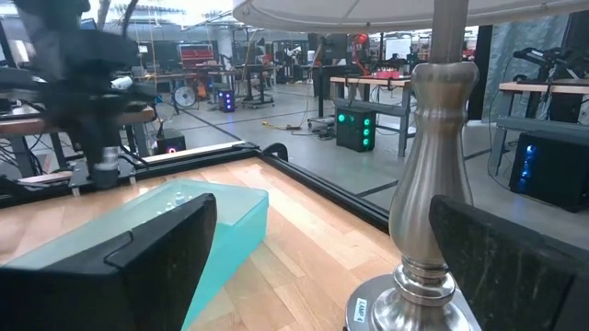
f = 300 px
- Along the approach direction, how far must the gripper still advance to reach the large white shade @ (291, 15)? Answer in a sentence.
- The gripper's remaining advance to be level with the large white shade @ (291, 15) is 6.7 in.
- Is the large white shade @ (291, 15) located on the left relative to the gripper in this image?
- Yes
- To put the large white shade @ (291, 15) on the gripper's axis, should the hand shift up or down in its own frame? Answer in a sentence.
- In gripper coordinates, pointing straight at the large white shade @ (291, 15) requires the gripper to move up.
